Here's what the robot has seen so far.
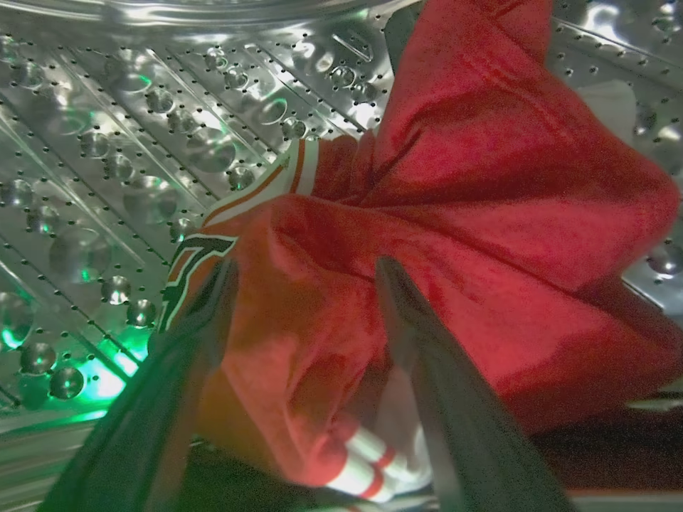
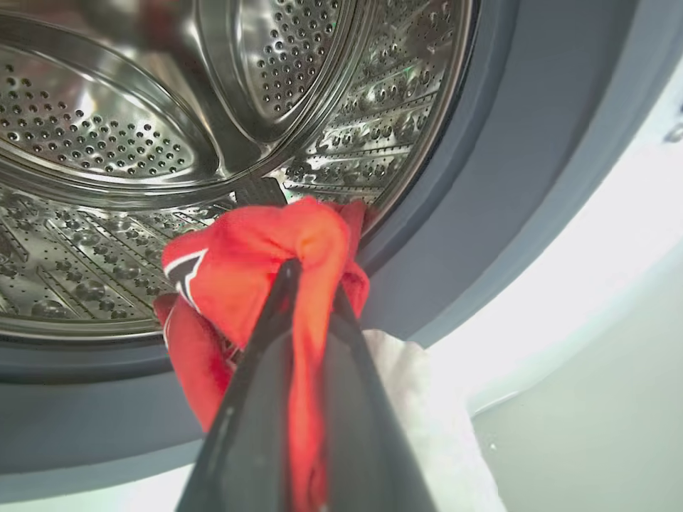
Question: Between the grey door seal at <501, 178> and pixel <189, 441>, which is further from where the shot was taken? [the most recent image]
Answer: pixel <189, 441>

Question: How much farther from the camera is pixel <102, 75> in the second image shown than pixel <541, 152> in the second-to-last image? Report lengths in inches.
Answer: 7.4

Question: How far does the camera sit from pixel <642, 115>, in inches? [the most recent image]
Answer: 4.9

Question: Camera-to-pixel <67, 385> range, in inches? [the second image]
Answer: 7.3

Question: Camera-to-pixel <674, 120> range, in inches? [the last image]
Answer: 5.4

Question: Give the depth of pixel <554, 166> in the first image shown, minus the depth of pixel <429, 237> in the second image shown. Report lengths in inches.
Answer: -1.4

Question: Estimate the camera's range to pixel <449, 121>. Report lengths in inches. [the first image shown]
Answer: 7.0

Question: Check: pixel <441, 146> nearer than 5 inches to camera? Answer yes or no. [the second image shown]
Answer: No

